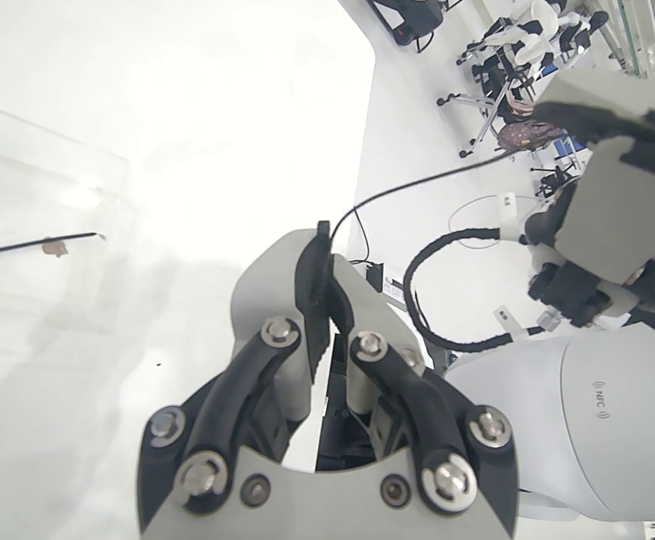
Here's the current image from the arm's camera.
Of the spot at pixel <579, 293> and the spot at pixel <385, 73>, the camera is farther from the spot at pixel <385, 73>.
The direct distance between the spot at pixel <508, 140> and the spot at pixel <380, 121> works out to 5 feet.
Comparing how far the spot at pixel <380, 121> and the spot at pixel <541, 160> are from the camera, the farther is the spot at pixel <541, 160>.
From the camera's viewpoint, the farther of the spot at pixel <67, 20> and the spot at pixel <506, 409> is the spot at pixel <506, 409>.
The direct distance between the spot at pixel <67, 20> and the spot at pixel <579, 293> works out to 1 foot.
In camera coordinates, the spot at pixel <508, 140> has a depth of 9 feet.
